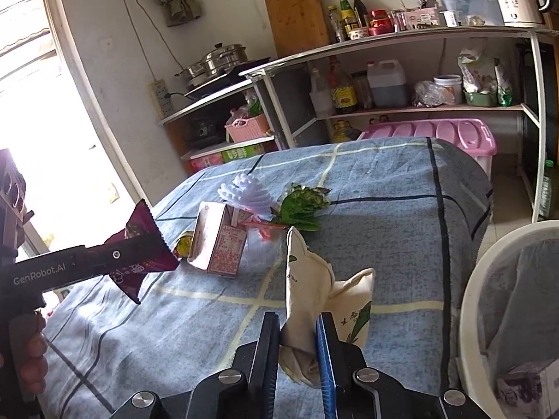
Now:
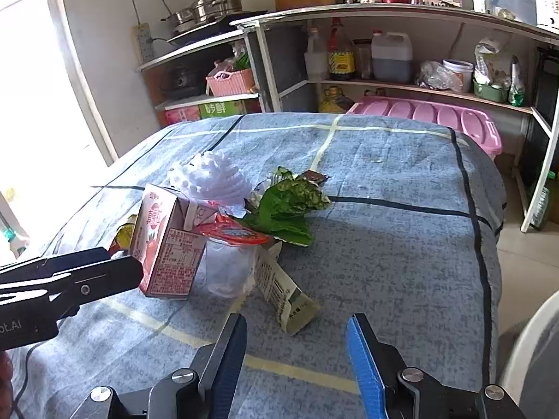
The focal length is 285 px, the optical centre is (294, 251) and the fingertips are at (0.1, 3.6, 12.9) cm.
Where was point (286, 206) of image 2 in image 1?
[299, 208]
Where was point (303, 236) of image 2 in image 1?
[312, 225]
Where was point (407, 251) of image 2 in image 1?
[385, 224]
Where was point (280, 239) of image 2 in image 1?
[297, 228]
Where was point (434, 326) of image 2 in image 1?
[404, 264]
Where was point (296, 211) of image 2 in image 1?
[306, 211]
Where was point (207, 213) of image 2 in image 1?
[246, 215]
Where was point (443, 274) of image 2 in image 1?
[411, 234]
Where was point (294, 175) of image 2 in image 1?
[303, 187]
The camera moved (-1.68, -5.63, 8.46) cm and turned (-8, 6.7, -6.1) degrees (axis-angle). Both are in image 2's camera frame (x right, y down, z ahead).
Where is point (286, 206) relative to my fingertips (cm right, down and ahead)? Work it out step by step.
Same point in image 1: (299, 208)
Lens distortion: small
Corrected for the turn = (299, 208) rotated by (8, -6.7, 6.1) degrees = (272, 165)
Disparity in y = 165 - 206 = -41 px
Pixels from centre = 165 - 251 = -86 px
Depth = (focal length * move down - pixels from centre * move ahead) / disparity = (285 * (-5.63) - (-86) * 8.46) / (-41) = (-1604.55 - (-727.56)) / (-41) = -876.99 / (-41) = 21.4 cm
Right of the camera = (x - centre x) * depth / focal length = (286 - 294) * 21.4 / 285 = -0.6 cm
Down from the camera = (y - centre y) * depth / focal length = (206 - 251) * 21.4 / 285 = -3.4 cm
Offset = (right, down, depth) - fingertips = (-0.6, -3.4, 21.4) - (0.1, 3.6, 12.9) = (-0.7, -7.0, 8.5) cm
Would the fingertips close on that exact spot? no
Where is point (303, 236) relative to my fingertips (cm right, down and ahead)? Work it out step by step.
Same point in image 1: (312, 225)
Lens distortion: small
Corrected for the turn = (312, 225) rotated by (8, -6.7, 6.1) degrees = (284, 185)
Disparity in y = 185 - 236 = -51 px
Pixels from centre = 185 - 251 = -66 px
Depth = (focal length * move down - pixels from centre * move ahead) / disparity = (285 * (-5.63) - (-66) * 8.46) / (-51) = (-1604.55 - (-558.36)) / (-51) = -1046.19 / (-51) = 20.5 cm
Right of the camera = (x - centre x) * depth / focal length = (303 - 294) * 20.5 / 285 = 0.6 cm
Down from the camera = (y - centre y) * depth / focal length = (236 - 251) * 20.5 / 285 = -1.1 cm
Offset = (right, down, depth) - fingertips = (0.6, -1.1, 20.5) - (0.1, 3.6, 12.9) = (0.5, -4.7, 7.6) cm
Would the fingertips close on that exact spot? no
